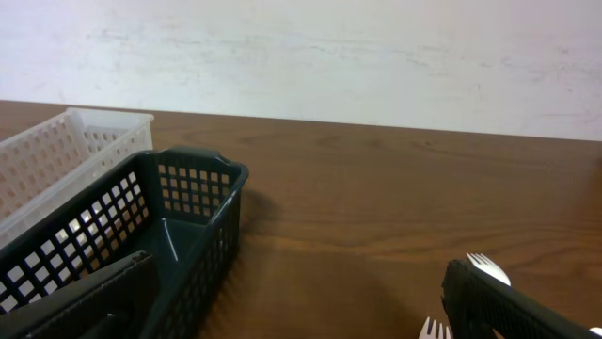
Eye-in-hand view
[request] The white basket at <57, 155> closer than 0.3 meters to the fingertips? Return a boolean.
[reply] False
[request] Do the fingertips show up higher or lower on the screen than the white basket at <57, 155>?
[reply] Lower
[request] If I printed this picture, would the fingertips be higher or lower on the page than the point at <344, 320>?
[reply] Higher
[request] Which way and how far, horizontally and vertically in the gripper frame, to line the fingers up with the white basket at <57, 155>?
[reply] Left 0.307 meters; down 0.074 meters
